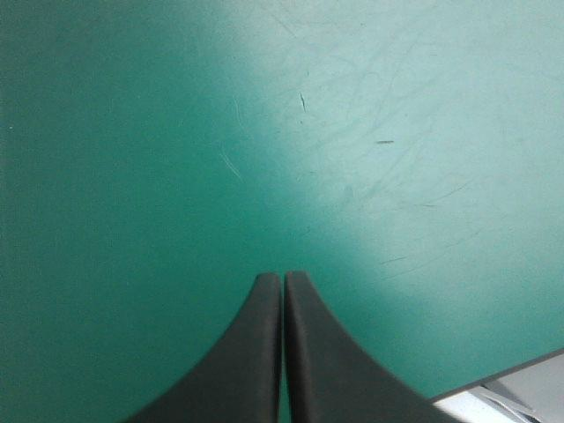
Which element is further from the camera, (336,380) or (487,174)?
(487,174)

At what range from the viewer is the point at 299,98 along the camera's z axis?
0.239 metres

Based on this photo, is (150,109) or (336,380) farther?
(150,109)

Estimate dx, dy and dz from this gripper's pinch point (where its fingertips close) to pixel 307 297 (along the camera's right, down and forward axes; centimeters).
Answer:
(0.5, -0.7, -2.1)

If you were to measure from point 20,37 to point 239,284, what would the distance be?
198 mm

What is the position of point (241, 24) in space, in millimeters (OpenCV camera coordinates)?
(-21, -93, 246)

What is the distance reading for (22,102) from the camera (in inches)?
10.31

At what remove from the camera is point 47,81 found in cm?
26.1

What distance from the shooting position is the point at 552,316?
21.5cm

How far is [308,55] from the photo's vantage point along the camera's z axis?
0.240 metres

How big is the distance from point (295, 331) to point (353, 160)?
157 mm

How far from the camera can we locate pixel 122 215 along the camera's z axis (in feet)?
0.814

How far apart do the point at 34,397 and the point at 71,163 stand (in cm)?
13.4

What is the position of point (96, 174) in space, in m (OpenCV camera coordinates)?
(-0.104, -0.009, 0.252)

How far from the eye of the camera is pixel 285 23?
0.797 ft

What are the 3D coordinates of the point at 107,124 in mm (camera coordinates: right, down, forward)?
(-98, -38, 253)

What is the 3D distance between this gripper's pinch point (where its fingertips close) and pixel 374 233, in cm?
12.0

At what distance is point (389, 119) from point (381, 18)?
55 mm

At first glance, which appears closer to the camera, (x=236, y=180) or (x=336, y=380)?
(x=336, y=380)

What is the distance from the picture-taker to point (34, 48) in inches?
10.36

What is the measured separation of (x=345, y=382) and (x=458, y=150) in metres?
0.185

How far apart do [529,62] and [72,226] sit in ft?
0.859

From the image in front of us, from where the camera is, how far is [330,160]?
9.23 inches

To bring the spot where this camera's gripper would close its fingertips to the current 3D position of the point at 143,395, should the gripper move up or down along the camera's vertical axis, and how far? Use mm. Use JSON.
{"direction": "down", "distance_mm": 81}

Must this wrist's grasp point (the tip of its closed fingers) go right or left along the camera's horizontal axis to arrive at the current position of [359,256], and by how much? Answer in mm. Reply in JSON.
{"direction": "right", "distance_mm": 41}
